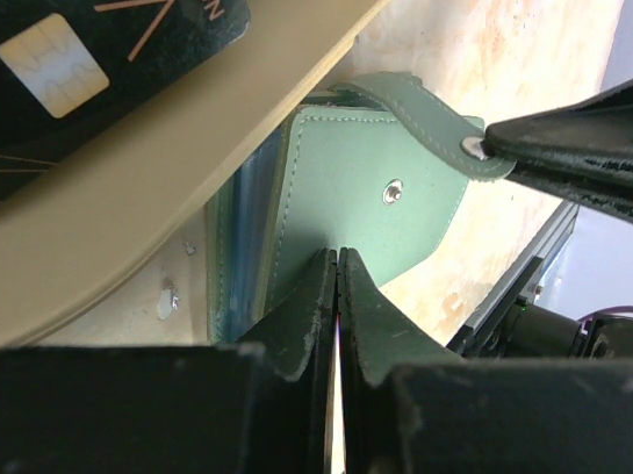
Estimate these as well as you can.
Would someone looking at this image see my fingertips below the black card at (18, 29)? Yes.
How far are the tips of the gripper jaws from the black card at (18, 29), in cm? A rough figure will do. 11 cm.
